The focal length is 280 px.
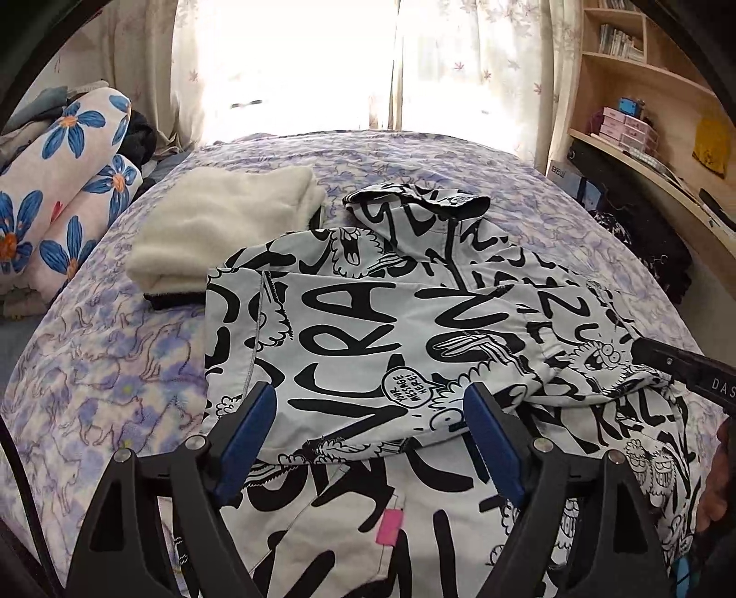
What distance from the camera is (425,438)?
21.7cm

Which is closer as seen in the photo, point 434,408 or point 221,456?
point 221,456

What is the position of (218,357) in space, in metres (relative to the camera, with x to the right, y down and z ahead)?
(-0.161, 0.049, 0.275)

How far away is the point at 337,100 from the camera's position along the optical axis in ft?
3.397

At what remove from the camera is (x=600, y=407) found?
0.242 meters

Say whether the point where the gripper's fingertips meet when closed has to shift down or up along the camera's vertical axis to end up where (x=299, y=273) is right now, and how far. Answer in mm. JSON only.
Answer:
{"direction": "up", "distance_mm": 81}

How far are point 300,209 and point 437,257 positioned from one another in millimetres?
224

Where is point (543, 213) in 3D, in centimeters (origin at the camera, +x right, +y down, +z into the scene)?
(46.6, -26.0, 60.5)

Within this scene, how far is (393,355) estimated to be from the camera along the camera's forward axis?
29.6 centimetres

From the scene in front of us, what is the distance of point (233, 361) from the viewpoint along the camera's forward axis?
0.278m

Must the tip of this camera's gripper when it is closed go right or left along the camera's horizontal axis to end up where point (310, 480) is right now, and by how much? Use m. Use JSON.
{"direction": "left", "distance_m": 0.046}

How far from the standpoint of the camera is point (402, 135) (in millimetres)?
1018

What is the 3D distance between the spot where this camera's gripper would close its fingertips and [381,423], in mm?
115

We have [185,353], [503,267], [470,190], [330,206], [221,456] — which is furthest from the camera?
[470,190]

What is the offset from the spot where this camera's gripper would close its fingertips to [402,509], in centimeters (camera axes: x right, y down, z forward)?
(2.8, 11.7, 4.8)

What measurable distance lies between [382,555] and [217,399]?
19.5cm

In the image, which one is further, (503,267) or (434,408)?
(503,267)

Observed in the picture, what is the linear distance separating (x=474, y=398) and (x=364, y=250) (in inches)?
13.36

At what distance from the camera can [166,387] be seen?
251 mm

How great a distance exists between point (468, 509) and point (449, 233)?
0.384 m

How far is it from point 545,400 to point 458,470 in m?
0.121

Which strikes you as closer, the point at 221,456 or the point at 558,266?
the point at 221,456

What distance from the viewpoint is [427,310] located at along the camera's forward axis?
33.7 centimetres

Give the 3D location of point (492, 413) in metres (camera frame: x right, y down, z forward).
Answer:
(0.045, 0.036, 0.088)

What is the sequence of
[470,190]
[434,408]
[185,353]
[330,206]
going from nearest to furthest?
1. [434,408]
2. [185,353]
3. [330,206]
4. [470,190]

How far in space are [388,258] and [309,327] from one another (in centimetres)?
17.2

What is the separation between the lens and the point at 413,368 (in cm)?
28.2
